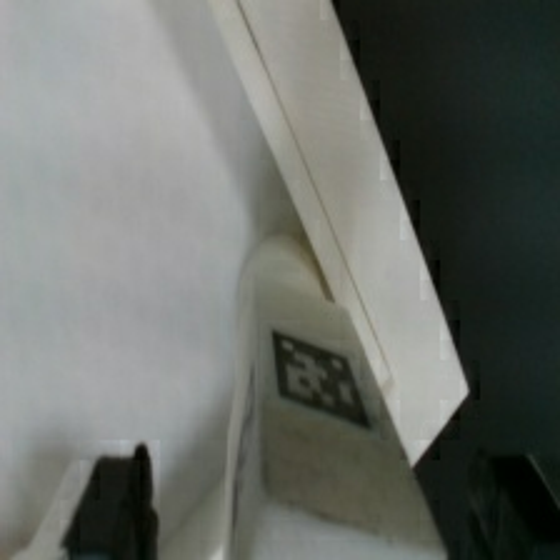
Check if the point at (353,433) is closer to camera than the point at (71,406).
yes
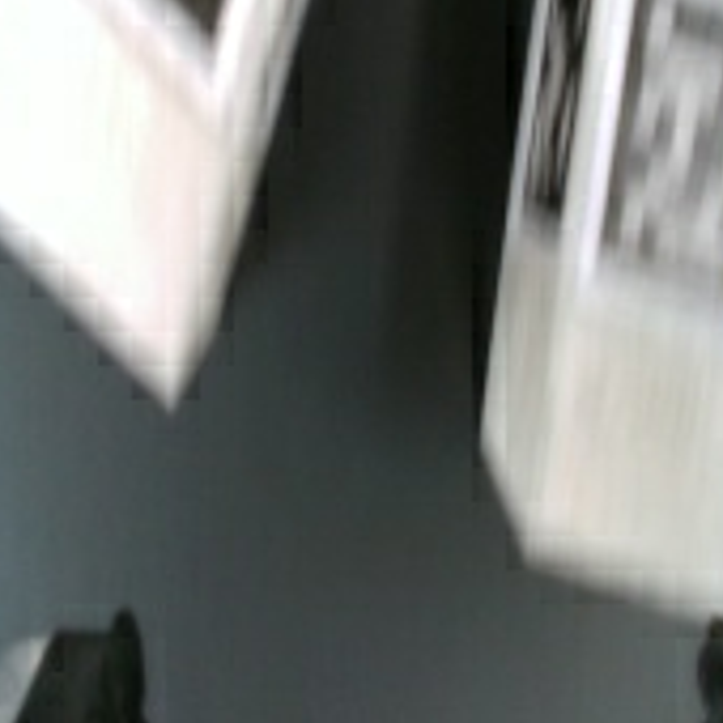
Check if the point at (444,661) is closer to camera than the point at (614,227).
no
